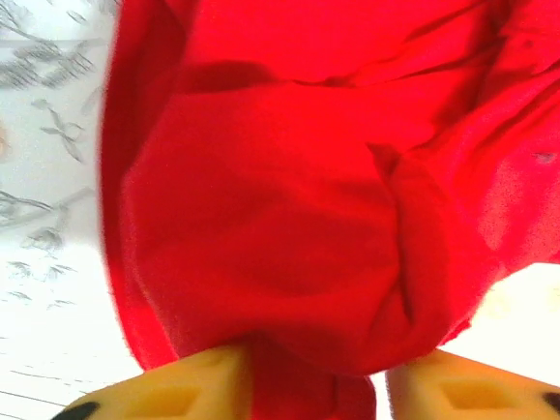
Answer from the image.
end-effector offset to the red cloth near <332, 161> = right by 0.2 inches, then up by 1.4 inches, then forward by 2.0 inches
